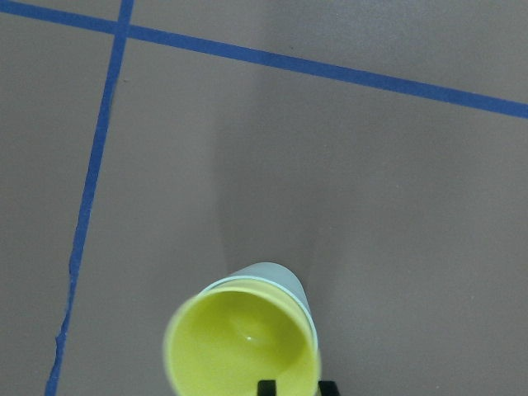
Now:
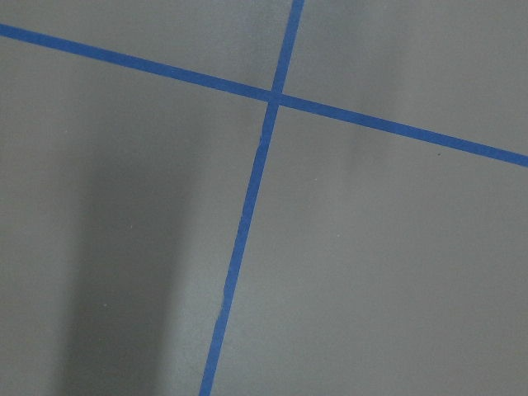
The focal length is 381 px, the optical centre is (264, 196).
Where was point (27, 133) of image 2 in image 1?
[352, 188]
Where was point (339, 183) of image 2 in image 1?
out of view
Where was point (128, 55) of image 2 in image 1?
[472, 94]
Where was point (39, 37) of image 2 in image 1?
[367, 77]
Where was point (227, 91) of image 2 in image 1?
out of view
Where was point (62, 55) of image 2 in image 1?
[394, 97]
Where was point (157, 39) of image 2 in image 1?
[509, 72]
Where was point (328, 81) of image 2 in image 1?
out of view
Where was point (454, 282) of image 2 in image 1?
out of view
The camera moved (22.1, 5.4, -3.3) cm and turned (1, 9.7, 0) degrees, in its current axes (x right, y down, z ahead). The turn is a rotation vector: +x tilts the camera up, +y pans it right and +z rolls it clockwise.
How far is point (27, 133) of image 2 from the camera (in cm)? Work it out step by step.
Match in image 1: (352, 188)
Lens distortion: small
Without the rotation = (352, 188) rotated by (-1, -9.7, 0) degrees = (286, 195)
Shift in x = 286 - 27 = 259 px
Pixels from centre = 286 - 264 = 22 px
Depth = (focal length * move right - pixels from centre * move ahead) / shift = (381 * 22.1 - 22 * (-3.3)) / 259 = (8420.1 - (-72.6)) / 259 = 8492.7 / 259 = 32.8 cm
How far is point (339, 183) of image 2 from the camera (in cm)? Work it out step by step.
Match in image 1: out of view, so can't triangulate
Depth by eye ≈ 35.0 cm
